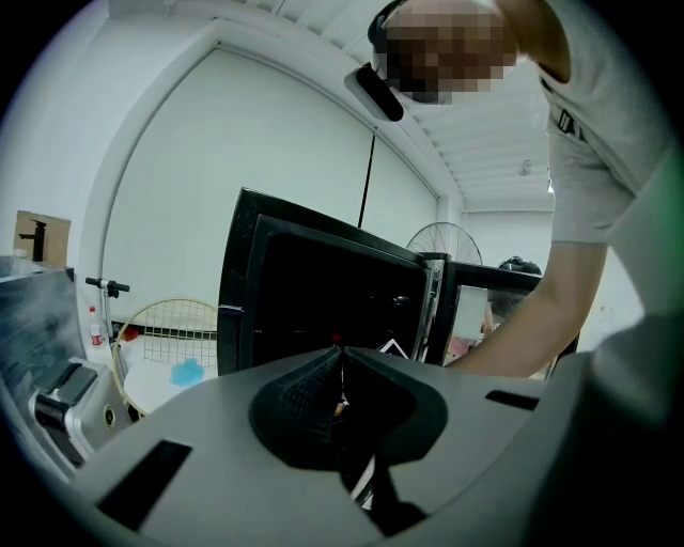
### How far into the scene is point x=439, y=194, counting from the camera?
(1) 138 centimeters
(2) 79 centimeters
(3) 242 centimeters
(3) 242 centimeters

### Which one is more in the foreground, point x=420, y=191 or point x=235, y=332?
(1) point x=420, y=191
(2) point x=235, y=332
(2) point x=235, y=332

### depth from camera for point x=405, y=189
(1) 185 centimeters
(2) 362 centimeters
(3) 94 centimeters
(1) 185 centimeters

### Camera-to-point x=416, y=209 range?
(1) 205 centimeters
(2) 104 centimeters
(1) 205 centimeters

